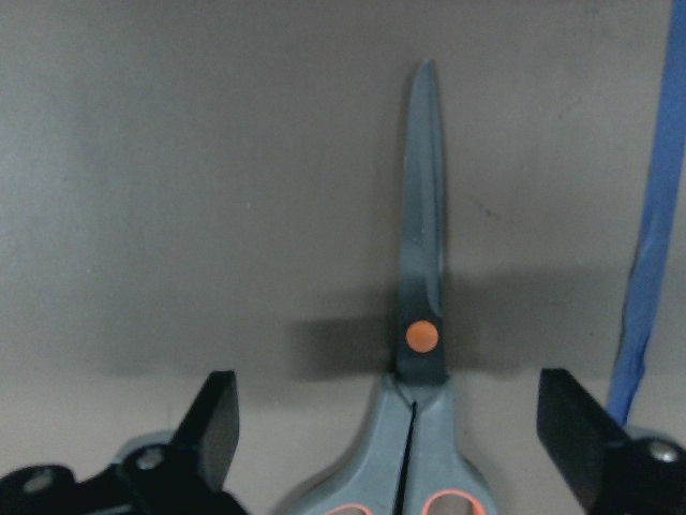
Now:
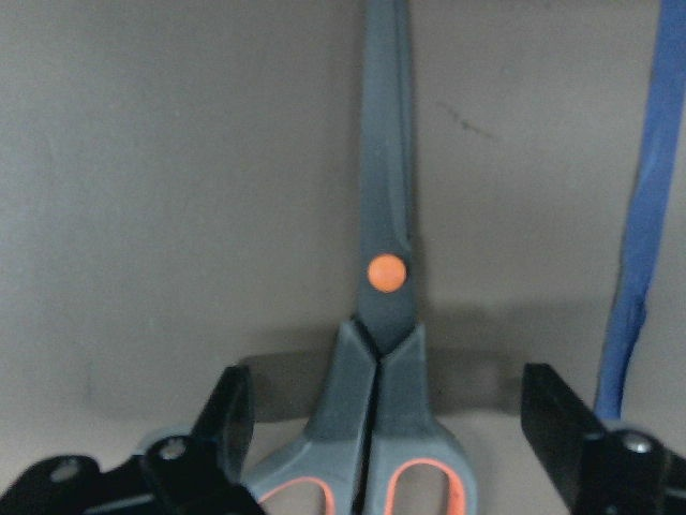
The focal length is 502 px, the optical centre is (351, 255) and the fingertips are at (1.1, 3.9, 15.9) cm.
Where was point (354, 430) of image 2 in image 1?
[393, 466]
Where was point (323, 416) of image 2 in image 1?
[366, 454]
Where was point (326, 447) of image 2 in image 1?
[369, 480]
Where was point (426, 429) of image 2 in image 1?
[454, 466]
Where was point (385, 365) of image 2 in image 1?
[420, 412]
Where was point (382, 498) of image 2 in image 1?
out of view
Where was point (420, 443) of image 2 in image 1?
[449, 477]
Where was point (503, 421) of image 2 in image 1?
[520, 455]
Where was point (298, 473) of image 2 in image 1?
[345, 501]
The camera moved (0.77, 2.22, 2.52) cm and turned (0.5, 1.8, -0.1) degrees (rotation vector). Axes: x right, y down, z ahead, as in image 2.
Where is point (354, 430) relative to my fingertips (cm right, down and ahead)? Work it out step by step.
Same point in image 1: (393, 466)
Lens distortion: small
Corrected for the turn = (393, 466) rotated by (-0.5, -1.8, 0.1) degrees = (377, 471)
Shift in y = 471 - 430 = 41 px
Pixels from centre = 471 - 255 = 216 px
Depth = (focal length · move down - pixels from centre · move ahead) / shift = (502 · 2.22 - 216 · 2.52) / 41 = (1114.44 - 544.32) / 41 = 570.12 / 41 = 13.9 cm
Right of the camera = (x - centre x) · depth / focal length = (354 - 351) · 13.9 / 502 = 0.1 cm
Down from the camera = (y - centre y) · depth / focal length = (430 - 255) · 13.9 / 502 = 4.8 cm
Offset = (right, down, depth) - fingertips = (0.1, 4.8, 13.9) - (1.1, 3.9, 15.9) = (-1.0, 0.9, -2.0) cm
Between the fingers? yes
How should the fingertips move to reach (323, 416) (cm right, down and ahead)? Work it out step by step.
Same point in image 1: (366, 454)
Lens distortion: small
Corrected for the turn = (366, 454) rotated by (-0.5, -1.8, 0.1) degrees = (350, 459)
Shift in y = 459 - 416 = 43 px
Pixels from centre = 459 - 255 = 204 px
Depth = (focal length · move down - pixels from centre · move ahead) / shift = (502 · 2.22 - 204 · 2.52) / 43 = (1114.44 - 514.08) / 43 = 600.36 / 43 = 14.0 cm
Right of the camera = (x - centre x) · depth / focal length = (323 - 351) · 14.0 / 502 = -0.8 cm
Down from the camera = (y - centre y) · depth / focal length = (416 - 255) · 14.0 / 502 = 4.5 cm
Offset = (right, down, depth) - fingertips = (-0.8, 4.5, 14.0) - (1.1, 3.9, 15.9) = (-1.9, 0.6, -1.9) cm
Between the fingers? yes
